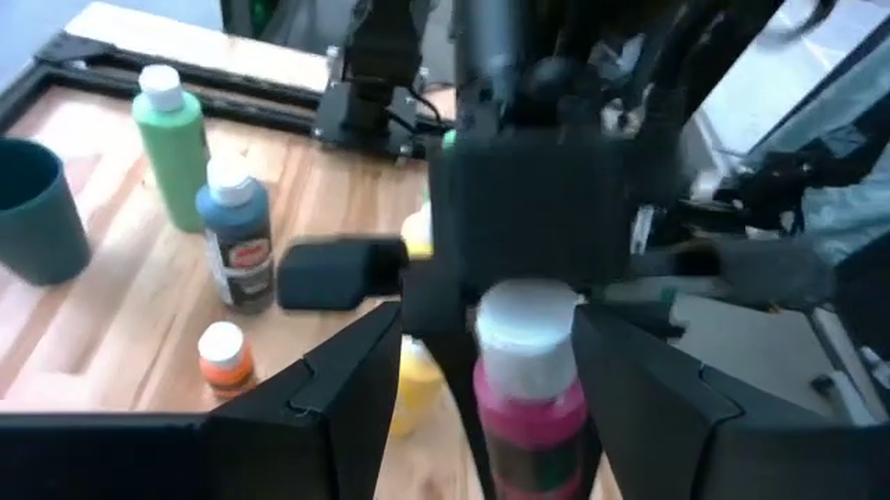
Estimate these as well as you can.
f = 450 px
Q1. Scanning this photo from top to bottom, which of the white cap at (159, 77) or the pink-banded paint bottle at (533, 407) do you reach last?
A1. the pink-banded paint bottle

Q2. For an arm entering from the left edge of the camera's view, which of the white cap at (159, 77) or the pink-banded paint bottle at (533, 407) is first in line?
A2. the white cap

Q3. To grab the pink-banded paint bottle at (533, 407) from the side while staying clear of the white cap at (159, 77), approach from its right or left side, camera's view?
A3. right

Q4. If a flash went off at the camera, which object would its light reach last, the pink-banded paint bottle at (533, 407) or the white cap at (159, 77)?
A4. the white cap

